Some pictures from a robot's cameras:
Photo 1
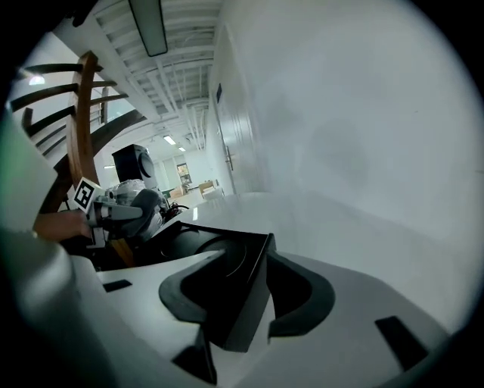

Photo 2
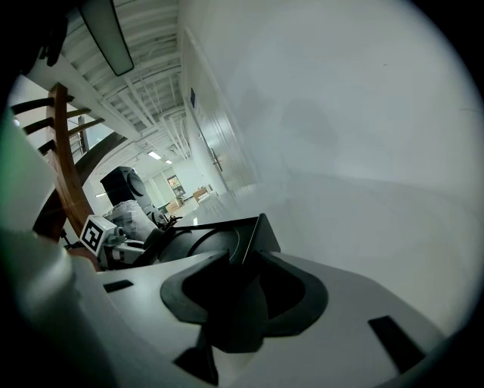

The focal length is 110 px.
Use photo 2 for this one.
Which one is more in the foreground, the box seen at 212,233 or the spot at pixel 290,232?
Of the two, the box seen at 212,233 and the spot at pixel 290,232, the one nearest the camera is the box seen at 212,233.

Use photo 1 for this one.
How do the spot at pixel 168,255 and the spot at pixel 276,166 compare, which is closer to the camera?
Checking the spot at pixel 168,255 against the spot at pixel 276,166, the one with less depth is the spot at pixel 168,255.

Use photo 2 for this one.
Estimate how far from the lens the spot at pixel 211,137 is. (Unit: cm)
The estimated depth of the spot at pixel 211,137 from the camera is 125.7 cm.

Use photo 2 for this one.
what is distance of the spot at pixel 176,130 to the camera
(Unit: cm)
Seen from the camera, the spot at pixel 176,130 lies at a depth of 268.2 cm.

